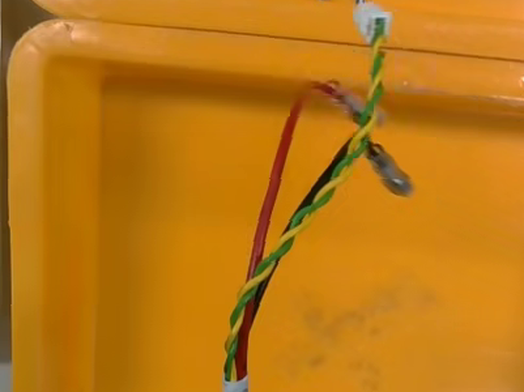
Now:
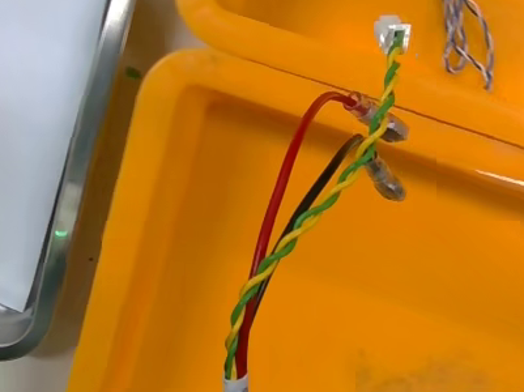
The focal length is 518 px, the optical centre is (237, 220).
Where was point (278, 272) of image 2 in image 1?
[206, 230]
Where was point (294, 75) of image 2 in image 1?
[145, 25]
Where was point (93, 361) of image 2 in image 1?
[29, 345]
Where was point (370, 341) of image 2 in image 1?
[311, 280]
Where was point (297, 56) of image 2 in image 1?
[143, 7]
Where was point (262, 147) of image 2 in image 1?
[161, 111]
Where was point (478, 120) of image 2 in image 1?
[330, 29]
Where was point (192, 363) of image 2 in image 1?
[147, 338]
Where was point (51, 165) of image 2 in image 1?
out of view
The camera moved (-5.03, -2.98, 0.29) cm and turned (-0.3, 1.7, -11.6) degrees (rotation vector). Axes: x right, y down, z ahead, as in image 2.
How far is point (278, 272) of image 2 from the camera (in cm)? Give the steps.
Match in image 1: (206, 230)
Lens distortion: small
Corrected for the turn = (206, 230) rotated by (0.3, -1.7, 11.6) degrees = (190, 219)
Parallax in x = 190 − 278 = -88 px
Pixels from centre = 190 − 237 = -47 px
Depth = (focal length × move right − pixels from centre × move ahead) / parallax = (518 × (-5.03) − (-47) × 0.29) / (-88) = (-2605.54 − (-13.63)) / (-88) = -2591.91 / (-88) = 29.5 cm
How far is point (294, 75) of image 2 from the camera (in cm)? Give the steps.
Match in image 1: (145, 25)
Lens distortion: small
Corrected for the turn = (145, 25) rotated by (0.3, -1.7, 11.6) degrees = (171, 5)
Parallax in x = 171 − 294 = -123 px
Pixels from centre = 171 − 237 = -66 px
Depth = (focal length × move right − pixels from centre × move ahead) / parallax = (518 × (-5.03) − (-66) × 0.29) / (-123) = (-2605.54 − (-19.14)) / (-123) = -2586.4 / (-123) = 21.0 cm
